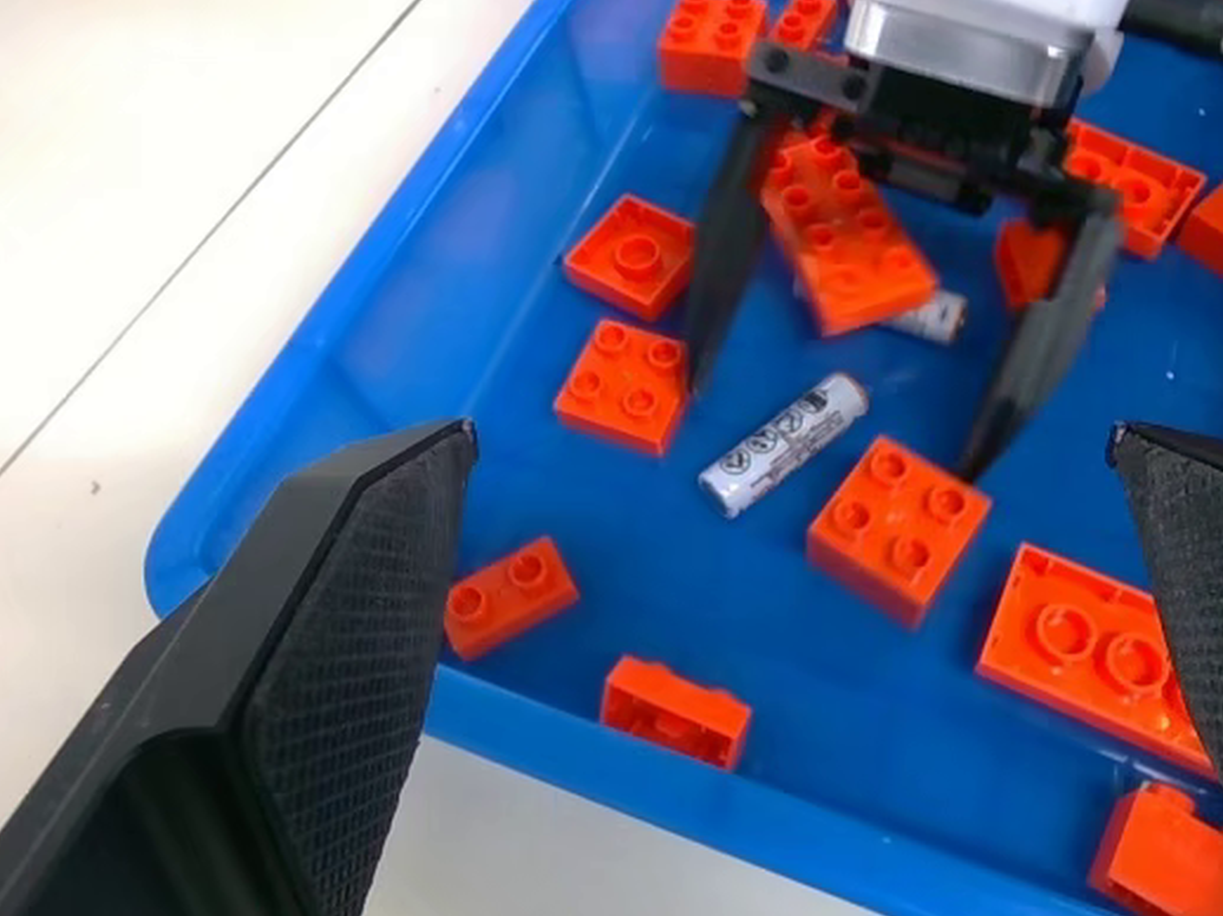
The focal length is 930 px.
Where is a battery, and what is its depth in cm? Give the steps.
Location: (780, 445)
Endpoints: (716, 496), (860, 385)
Size in pixels = sqrt((860 - 716)^2 + (496 - 385)^2) = 182 px
Actual size ≈ 4.5 cm
Depth = focal length * actual size / size in pixels = 930 * 4.5 / 182 = 23.0 cm
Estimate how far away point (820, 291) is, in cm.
24.0
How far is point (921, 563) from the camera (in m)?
0.20
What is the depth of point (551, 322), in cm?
26.1
